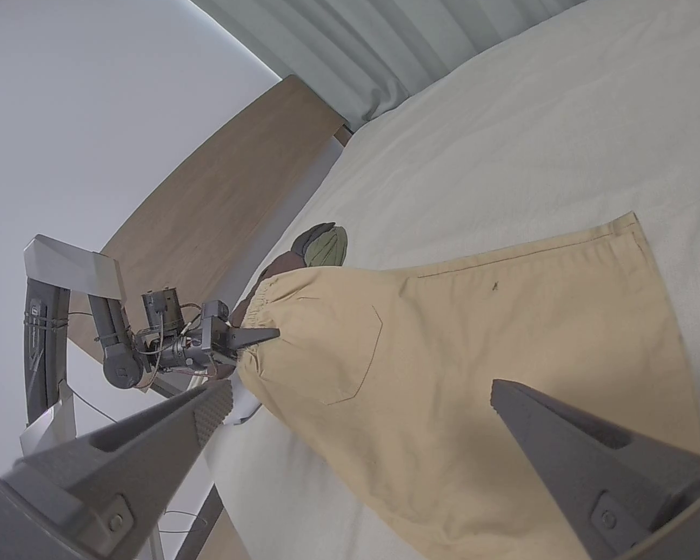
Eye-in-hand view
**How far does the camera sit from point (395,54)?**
It's roughly 944 millimeters from the lens.

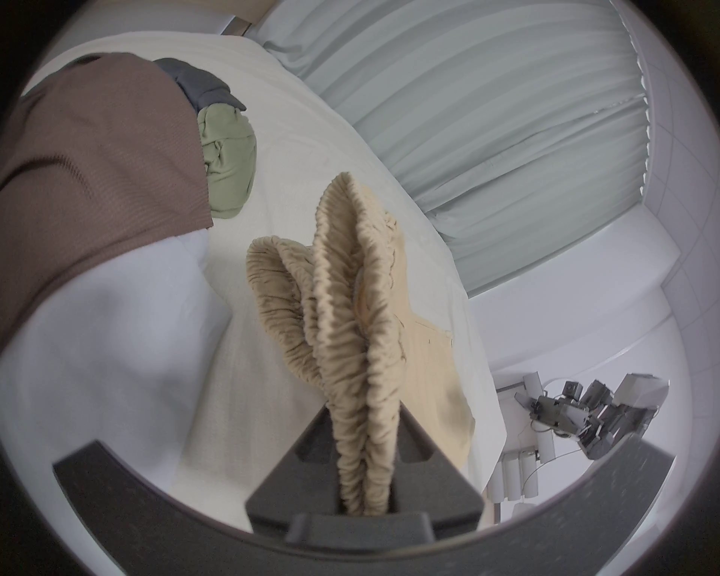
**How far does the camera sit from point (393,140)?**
It's roughly 903 millimeters from the lens.

